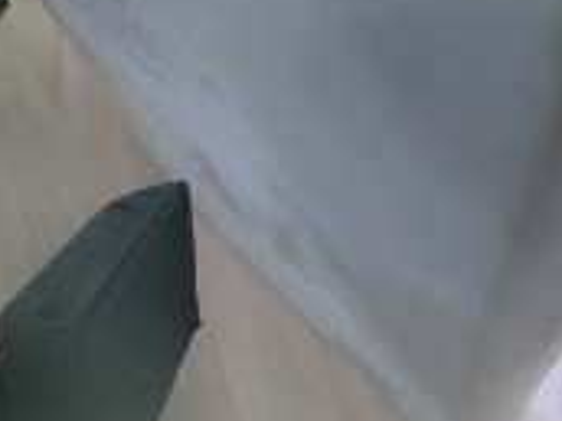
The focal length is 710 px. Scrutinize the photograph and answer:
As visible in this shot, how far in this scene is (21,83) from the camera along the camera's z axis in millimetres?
311

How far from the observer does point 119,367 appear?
0.079 metres

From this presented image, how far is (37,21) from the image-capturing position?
12.77 inches

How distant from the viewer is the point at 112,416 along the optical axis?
77 millimetres

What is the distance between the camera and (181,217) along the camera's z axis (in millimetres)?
98

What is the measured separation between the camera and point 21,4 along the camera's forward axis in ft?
1.082

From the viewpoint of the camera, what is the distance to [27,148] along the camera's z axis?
0.295 m

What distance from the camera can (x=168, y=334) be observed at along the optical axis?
0.310ft

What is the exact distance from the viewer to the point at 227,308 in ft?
0.826
